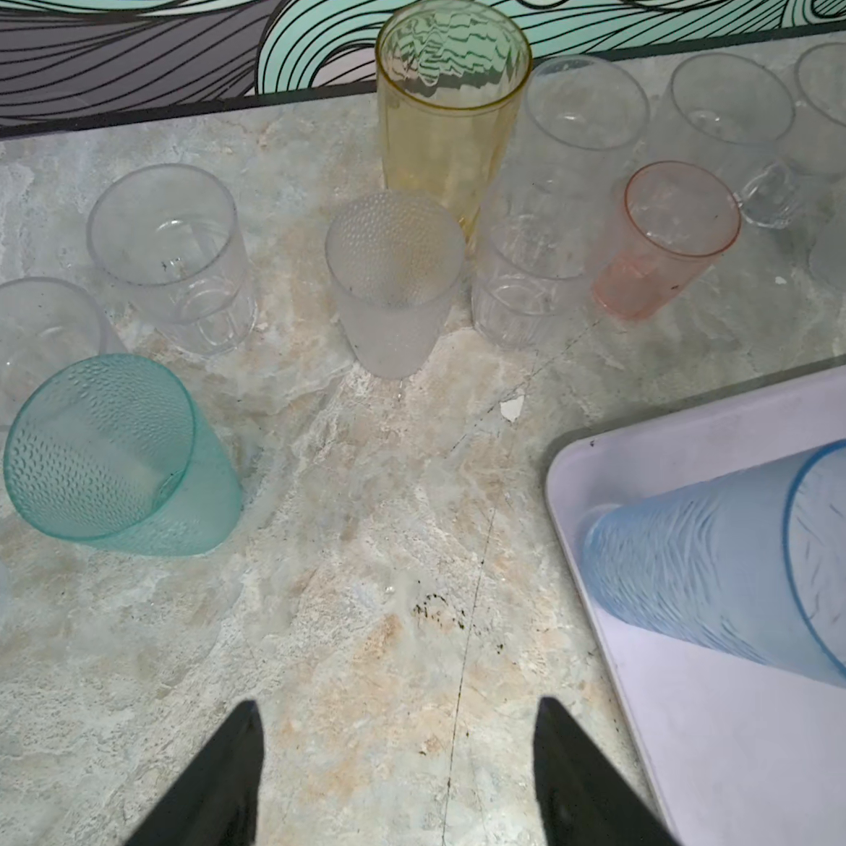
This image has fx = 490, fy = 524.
(1) From the frosted tumbler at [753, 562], is the lilac tray at [792, 770] down or up in the frame?
Solution: down
(2) To end up at the lilac tray at [792, 770], does the frosted tumbler have to move farther from the camera or closer to it?
Solution: farther
(3) To line up with the lilac tray at [792, 770], should the gripper sidestep left or right?
Solution: right
(4) which way do i move the gripper sideways to get away from the frosted tumbler?
Solution: left
